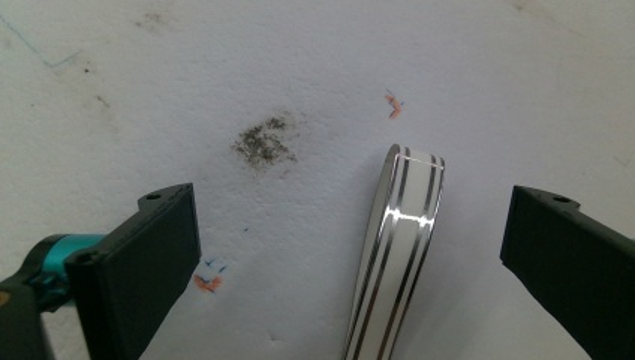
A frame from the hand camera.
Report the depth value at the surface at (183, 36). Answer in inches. around 5.3 inches
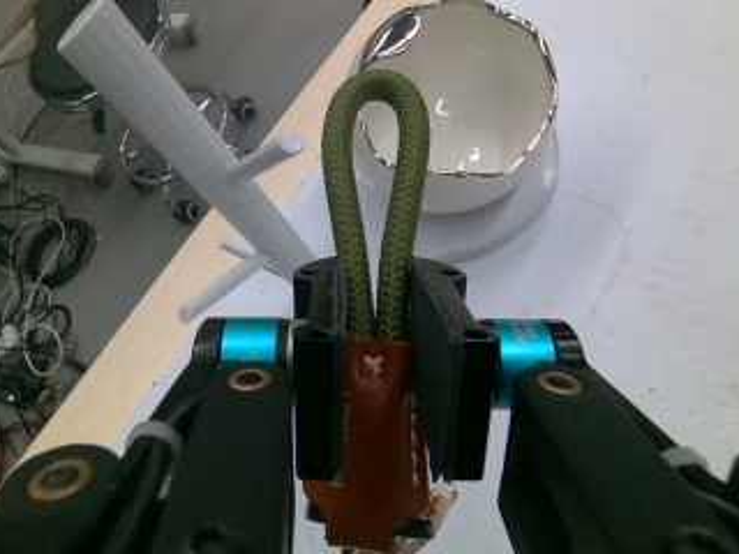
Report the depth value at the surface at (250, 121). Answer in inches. around 55.3 inches
